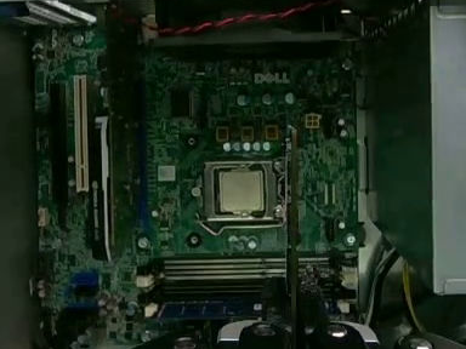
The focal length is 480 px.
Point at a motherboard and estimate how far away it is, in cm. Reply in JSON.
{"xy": [163, 144], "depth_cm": 36.4}
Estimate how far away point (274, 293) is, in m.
0.150
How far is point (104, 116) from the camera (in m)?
0.300
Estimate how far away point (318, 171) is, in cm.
36.3
